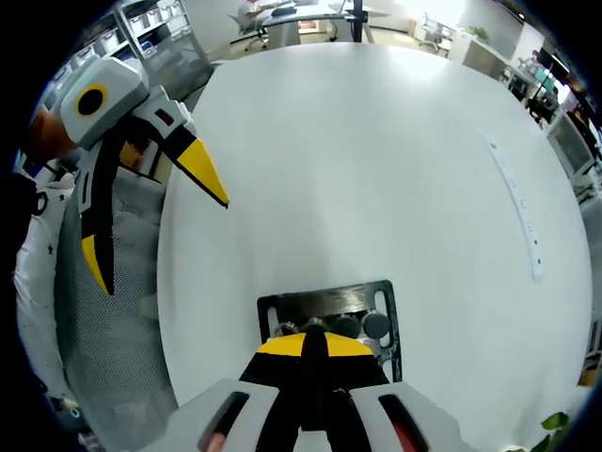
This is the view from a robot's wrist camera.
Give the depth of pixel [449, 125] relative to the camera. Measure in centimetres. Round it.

Close to 26 centimetres.

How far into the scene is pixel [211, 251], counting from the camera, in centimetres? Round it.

Looks like 22 centimetres.

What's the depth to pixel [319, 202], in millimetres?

Roughly 226 millimetres.

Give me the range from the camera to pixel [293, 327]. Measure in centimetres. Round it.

14 centimetres, roughly.

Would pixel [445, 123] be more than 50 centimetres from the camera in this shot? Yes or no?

No

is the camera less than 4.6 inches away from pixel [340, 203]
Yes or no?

No

